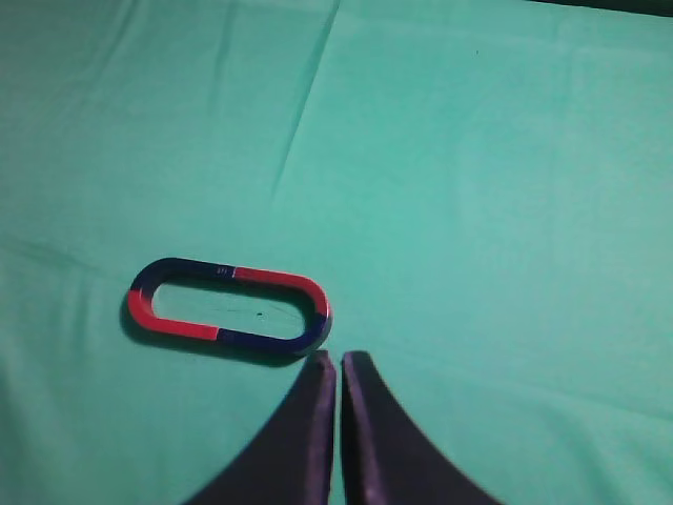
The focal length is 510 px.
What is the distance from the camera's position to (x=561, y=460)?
354 mm

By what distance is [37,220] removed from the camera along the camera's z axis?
0.484 m

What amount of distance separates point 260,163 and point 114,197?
0.461 feet

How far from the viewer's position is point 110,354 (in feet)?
1.376

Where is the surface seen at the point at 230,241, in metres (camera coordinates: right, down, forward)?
(-0.095, 0.007, 0.454)

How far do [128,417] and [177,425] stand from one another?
3.9 centimetres

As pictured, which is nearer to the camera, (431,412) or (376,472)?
(376,472)

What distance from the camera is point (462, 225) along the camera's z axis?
0.434 m

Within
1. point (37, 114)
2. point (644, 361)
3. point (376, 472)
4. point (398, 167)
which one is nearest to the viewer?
point (376, 472)

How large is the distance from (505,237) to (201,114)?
315mm

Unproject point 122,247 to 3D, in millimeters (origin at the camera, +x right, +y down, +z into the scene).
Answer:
(-193, 13, 462)

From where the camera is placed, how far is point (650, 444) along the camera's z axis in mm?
350

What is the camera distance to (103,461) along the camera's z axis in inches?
15.12

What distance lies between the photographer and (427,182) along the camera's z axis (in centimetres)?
45.5

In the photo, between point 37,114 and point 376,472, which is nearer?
point 376,472

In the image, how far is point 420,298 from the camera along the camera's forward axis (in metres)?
0.413

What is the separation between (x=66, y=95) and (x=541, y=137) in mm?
479

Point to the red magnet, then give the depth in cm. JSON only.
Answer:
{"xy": [158, 322], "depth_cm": 40.3}
